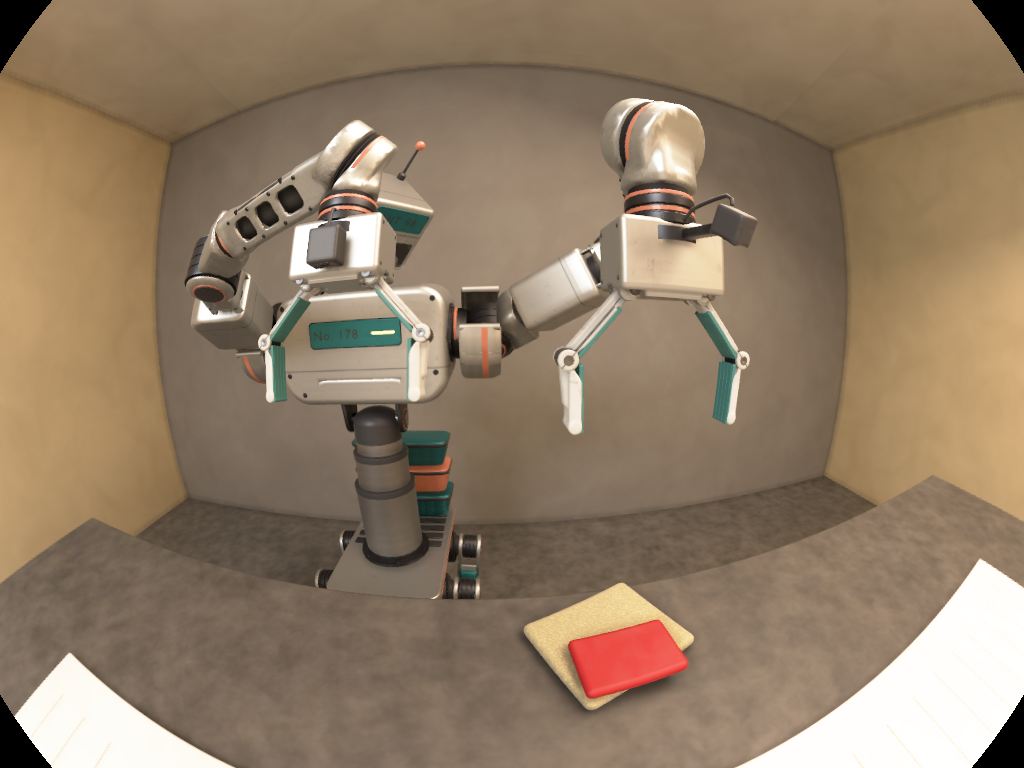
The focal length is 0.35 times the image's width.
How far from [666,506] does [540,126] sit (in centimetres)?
236.5

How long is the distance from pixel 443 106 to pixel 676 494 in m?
2.678

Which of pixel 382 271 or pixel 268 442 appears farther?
pixel 268 442

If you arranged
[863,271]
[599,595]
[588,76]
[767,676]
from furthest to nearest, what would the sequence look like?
[863,271] > [588,76] > [599,595] > [767,676]

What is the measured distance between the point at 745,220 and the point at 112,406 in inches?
111.11

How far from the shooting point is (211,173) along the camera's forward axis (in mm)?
1475

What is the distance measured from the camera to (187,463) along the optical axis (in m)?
1.828

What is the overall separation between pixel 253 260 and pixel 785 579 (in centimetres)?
252.6

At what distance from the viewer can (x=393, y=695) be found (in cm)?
29.5

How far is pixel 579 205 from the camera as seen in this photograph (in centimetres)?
169.7

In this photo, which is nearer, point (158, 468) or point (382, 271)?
point (382, 271)

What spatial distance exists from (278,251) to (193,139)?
1365 mm

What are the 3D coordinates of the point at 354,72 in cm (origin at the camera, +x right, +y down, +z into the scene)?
(-91.1, -180.2, 139.4)

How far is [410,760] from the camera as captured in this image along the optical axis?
211 millimetres

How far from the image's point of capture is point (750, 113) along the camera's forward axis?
5.229 ft

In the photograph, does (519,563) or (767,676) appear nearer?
(767,676)

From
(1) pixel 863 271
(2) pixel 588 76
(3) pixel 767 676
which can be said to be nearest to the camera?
(3) pixel 767 676

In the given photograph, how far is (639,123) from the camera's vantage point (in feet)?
0.736

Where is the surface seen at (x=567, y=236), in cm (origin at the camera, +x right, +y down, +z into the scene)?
(28.4, -75.4, 172.7)

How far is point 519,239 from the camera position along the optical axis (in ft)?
5.635

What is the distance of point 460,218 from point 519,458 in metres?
1.302

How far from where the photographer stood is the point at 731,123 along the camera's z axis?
5.288 feet

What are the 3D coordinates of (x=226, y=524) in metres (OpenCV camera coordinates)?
(-1.832, 0.901, 1.683)
